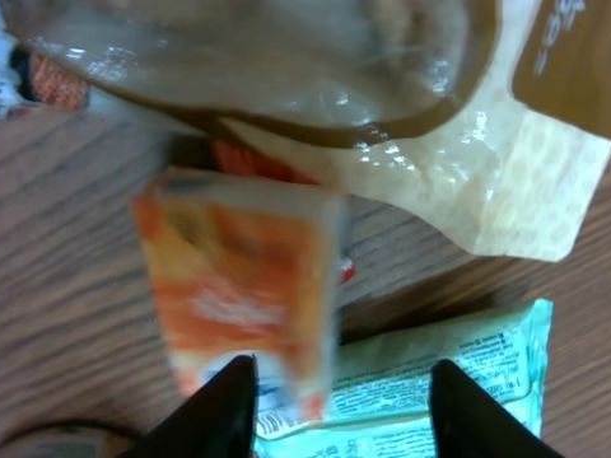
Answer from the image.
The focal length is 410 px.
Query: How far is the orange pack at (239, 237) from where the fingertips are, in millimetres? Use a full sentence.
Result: Measured from the fingertips, the orange pack at (239, 237) is 42 millimetres away.
